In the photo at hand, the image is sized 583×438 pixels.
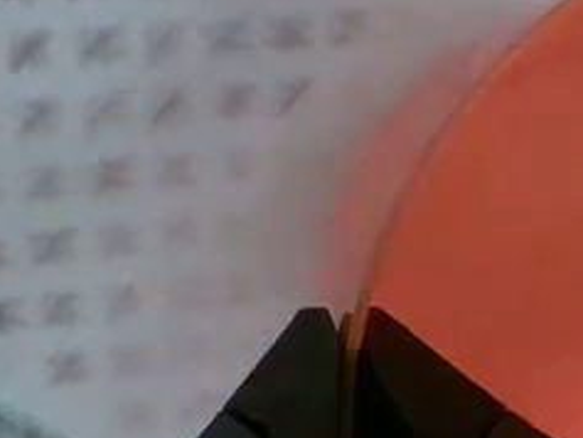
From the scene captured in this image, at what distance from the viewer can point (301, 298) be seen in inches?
5.99

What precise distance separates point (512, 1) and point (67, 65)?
0.09m

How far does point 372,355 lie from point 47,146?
0.07 metres

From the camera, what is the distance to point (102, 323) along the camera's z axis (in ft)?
0.46

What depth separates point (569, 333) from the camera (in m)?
0.15

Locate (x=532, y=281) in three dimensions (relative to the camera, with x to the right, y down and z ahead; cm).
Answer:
(4.4, 1.1, 14.8)

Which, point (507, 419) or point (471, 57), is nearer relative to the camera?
point (507, 419)

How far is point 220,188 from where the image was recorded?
0.14m

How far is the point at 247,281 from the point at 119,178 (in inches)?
1.20

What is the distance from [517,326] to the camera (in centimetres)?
14.9

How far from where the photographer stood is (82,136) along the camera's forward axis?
0.440 feet

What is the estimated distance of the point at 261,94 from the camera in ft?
0.47

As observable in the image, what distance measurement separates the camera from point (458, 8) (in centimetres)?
15.2

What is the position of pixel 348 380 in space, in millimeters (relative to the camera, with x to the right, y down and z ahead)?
(6, 17, 87)

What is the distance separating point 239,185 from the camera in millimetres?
144

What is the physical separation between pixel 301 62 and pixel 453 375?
0.253 feet

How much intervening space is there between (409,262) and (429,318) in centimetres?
1.1

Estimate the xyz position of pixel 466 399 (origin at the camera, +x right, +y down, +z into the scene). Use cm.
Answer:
(1.7, 1.7, 7.7)
